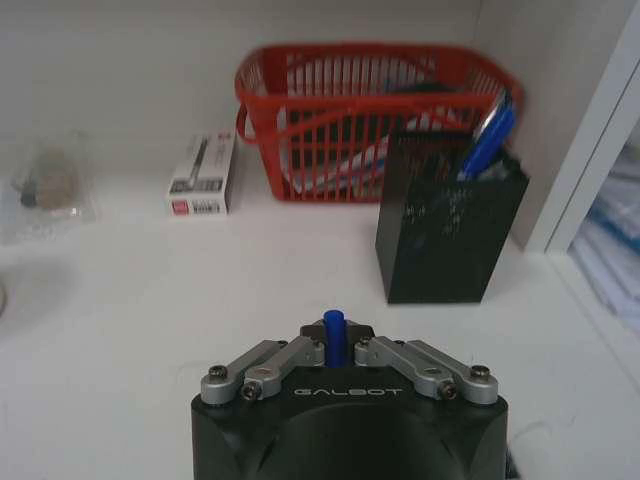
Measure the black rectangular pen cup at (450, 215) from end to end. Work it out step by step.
Physical size ≈ 12.6 cm
Opposite edges: (437, 303), (463, 132)
Size in the image = sqrt((463 - 437)^2 + (303 - 132)^2) = 173 px
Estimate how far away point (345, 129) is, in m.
0.336
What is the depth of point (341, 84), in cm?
46.8
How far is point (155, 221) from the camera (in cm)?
37.7
